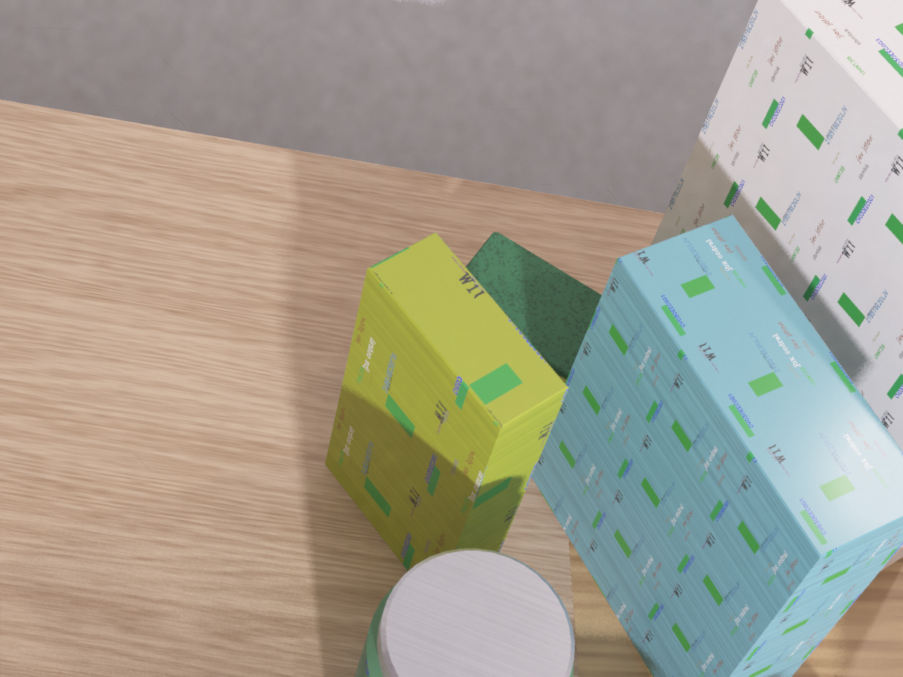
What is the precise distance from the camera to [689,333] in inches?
30.55

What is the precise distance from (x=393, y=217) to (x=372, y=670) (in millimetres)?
355

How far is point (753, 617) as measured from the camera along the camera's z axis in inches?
31.22

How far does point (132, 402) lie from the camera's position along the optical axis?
943 millimetres

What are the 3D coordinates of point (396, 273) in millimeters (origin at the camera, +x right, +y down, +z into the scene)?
(-24, -28, 791)

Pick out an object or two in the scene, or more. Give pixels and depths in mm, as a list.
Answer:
- box [439, 408]: 797 mm

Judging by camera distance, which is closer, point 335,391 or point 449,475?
point 449,475

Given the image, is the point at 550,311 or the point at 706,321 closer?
the point at 706,321

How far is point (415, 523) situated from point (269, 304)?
174 millimetres

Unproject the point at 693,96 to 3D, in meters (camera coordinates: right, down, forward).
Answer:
(0.181, -0.181, 1.358)

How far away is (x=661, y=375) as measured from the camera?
793mm

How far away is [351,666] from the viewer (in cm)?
88.4

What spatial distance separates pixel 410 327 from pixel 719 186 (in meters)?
0.191

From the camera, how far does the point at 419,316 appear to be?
0.781 m

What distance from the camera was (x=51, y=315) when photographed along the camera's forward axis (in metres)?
0.963

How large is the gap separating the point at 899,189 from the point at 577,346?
0.238m

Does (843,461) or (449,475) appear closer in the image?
(843,461)

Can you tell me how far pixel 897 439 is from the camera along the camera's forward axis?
2.779 ft
